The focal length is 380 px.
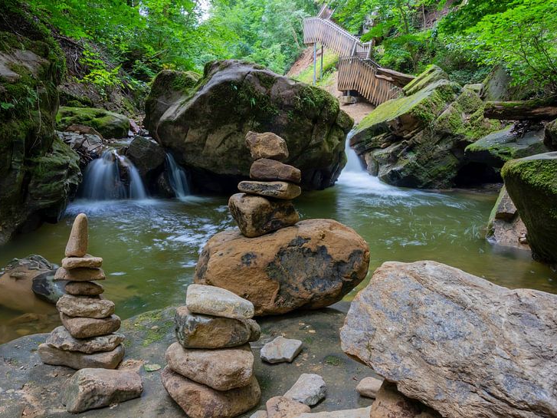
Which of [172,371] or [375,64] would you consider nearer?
[172,371]

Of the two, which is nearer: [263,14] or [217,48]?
[217,48]

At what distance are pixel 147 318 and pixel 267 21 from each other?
3776cm

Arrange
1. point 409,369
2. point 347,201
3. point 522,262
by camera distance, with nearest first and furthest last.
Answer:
point 409,369 < point 522,262 < point 347,201

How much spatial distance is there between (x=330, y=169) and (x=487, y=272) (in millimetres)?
8167

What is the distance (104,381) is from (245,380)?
1066 mm

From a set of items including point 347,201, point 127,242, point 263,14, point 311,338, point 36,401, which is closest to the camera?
point 36,401

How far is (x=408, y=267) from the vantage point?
2.19m

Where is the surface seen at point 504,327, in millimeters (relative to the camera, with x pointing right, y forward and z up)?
(1047, 1758, -546)

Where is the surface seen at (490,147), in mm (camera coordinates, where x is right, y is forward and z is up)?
(5966, 10674, 1722)

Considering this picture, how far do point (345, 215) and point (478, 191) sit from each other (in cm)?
592

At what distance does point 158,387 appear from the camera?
3.12 meters

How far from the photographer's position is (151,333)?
13.4 feet

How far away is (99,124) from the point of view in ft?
44.0

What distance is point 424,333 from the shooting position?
1911 millimetres

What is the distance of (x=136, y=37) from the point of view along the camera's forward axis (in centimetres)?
1506

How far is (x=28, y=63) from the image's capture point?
27.4 feet

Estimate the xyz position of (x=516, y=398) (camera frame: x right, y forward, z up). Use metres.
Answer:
(0.99, 1.58, -0.79)

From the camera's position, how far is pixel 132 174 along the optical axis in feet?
38.4

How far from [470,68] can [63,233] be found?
61.3 ft

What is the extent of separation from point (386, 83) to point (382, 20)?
641cm

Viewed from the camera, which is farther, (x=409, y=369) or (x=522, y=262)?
(x=522, y=262)

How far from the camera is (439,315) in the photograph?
6.30 ft
